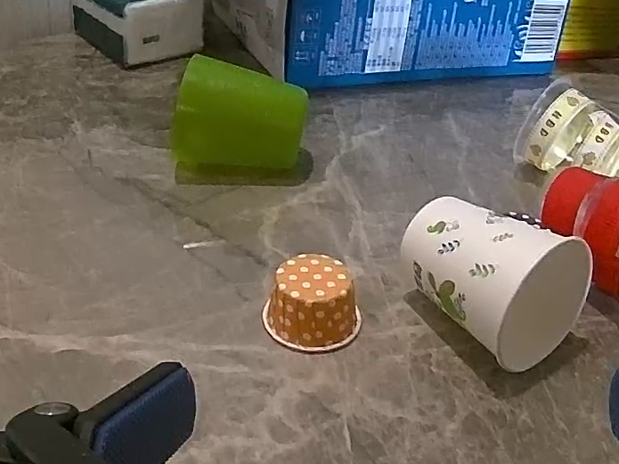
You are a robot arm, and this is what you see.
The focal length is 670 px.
the white leaf-printed paper cup at x=501, y=275 length	95 mm
the white leaf-printed paper cup at x=501, y=275 physical width	60 mm
width across the green plastic cup at x=234, y=118	84 mm
the white leaf-printed paper cup at x=501, y=275 camera depth	294 mm
the small orange dotted cup at x=313, y=315 or the green plastic cup at x=234, y=118 in front	the small orange dotted cup
the small orange dotted cup at x=313, y=315 real width	43 mm
